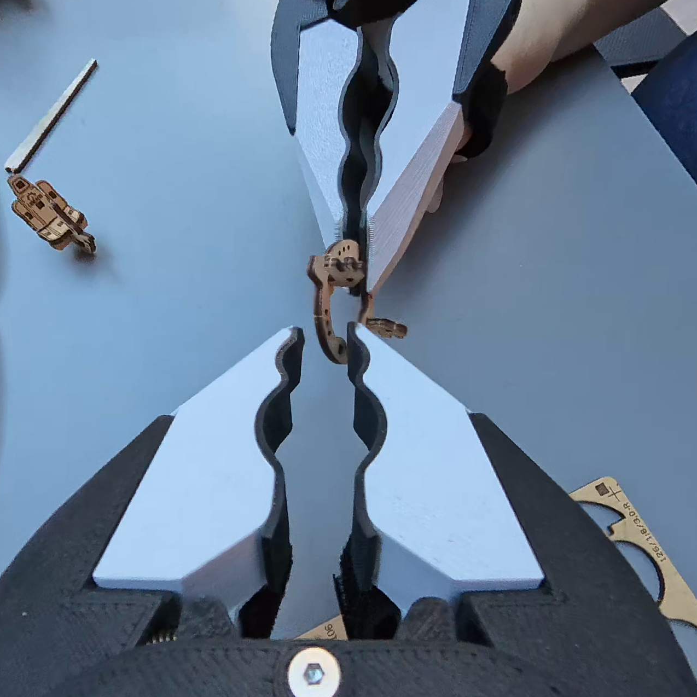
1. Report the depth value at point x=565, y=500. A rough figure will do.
Its depth is about 8 centimeters.
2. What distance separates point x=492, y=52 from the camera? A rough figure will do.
Around 15 centimeters.
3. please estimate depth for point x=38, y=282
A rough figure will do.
Roughly 21 centimeters from the viewpoint.
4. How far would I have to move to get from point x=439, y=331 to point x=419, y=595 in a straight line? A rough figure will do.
About 16 centimeters apart.
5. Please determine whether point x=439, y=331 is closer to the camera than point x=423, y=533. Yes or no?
no
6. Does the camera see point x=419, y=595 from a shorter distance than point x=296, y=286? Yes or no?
yes
